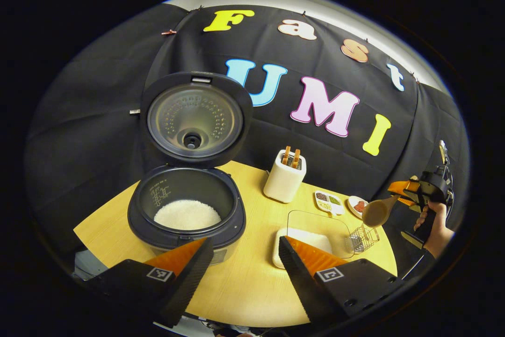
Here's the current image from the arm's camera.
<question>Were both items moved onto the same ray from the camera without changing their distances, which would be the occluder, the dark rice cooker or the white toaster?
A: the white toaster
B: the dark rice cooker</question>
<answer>B</answer>
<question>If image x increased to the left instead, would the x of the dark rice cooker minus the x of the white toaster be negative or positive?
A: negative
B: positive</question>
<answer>B</answer>
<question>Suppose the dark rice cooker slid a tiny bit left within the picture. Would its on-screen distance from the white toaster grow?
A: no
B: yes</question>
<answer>B</answer>
